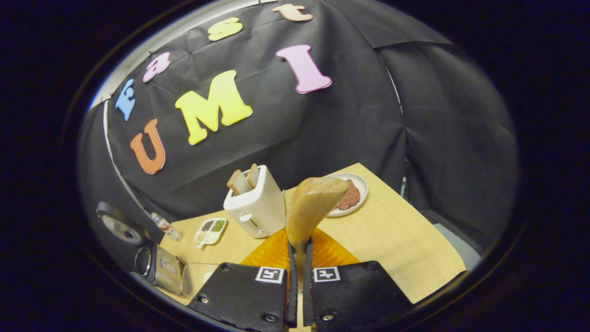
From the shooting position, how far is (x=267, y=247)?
10.0 cm

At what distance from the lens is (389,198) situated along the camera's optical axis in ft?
1.200

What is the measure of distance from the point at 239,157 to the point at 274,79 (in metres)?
0.437

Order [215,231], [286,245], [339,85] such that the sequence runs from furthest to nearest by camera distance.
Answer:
[339,85]
[215,231]
[286,245]

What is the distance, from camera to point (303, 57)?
1.623 feet

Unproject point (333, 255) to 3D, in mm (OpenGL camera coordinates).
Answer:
(26, -70, -86)

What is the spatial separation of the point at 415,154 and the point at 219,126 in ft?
3.413

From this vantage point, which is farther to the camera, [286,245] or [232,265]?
[286,245]

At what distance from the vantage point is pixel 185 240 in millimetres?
474

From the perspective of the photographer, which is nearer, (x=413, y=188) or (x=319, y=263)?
(x=319, y=263)

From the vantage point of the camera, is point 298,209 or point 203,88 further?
point 203,88

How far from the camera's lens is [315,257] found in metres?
0.085

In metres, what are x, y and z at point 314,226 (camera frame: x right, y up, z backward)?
(0.013, -0.047, -0.098)

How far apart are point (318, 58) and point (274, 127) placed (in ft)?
1.453

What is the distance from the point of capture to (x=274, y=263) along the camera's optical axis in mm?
79

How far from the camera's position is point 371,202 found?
0.386 meters

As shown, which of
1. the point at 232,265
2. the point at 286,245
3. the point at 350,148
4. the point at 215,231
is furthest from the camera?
the point at 350,148

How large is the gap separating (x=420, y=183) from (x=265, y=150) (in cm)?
91.2

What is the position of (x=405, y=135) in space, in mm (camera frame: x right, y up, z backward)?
(627, 220, -664)

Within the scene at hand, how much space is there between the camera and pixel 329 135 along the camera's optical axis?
65.4 centimetres

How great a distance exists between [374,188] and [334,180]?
0.417 metres

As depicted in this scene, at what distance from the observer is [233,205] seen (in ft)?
1.122

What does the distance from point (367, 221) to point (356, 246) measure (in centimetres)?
8.4
